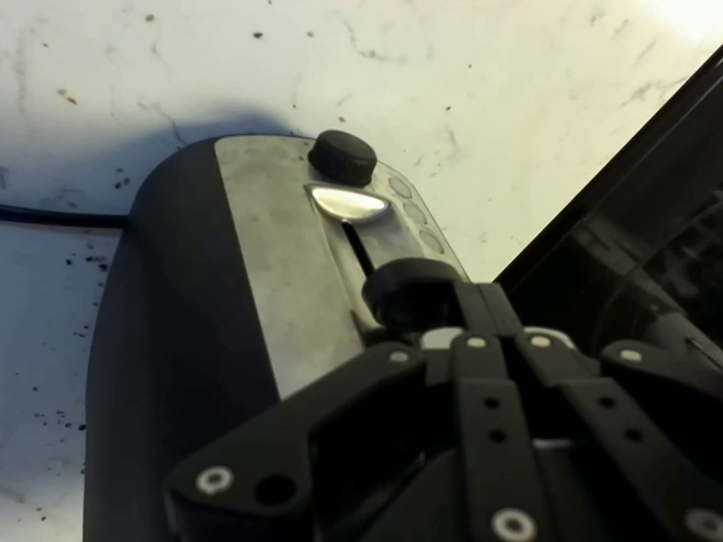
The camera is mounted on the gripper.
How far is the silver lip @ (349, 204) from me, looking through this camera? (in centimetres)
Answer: 22.2 cm.
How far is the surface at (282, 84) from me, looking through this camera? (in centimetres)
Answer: 25.1 cm.
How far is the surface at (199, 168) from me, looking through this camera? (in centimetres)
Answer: 22.4 cm.
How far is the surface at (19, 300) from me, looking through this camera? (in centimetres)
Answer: 28.4 cm.
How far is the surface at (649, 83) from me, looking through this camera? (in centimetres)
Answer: 31.2 cm.
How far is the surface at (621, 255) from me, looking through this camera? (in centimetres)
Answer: 41.1 cm.
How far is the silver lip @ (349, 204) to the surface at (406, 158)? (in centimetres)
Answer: 8.5 cm.
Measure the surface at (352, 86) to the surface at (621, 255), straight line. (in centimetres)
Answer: 26.2 cm.
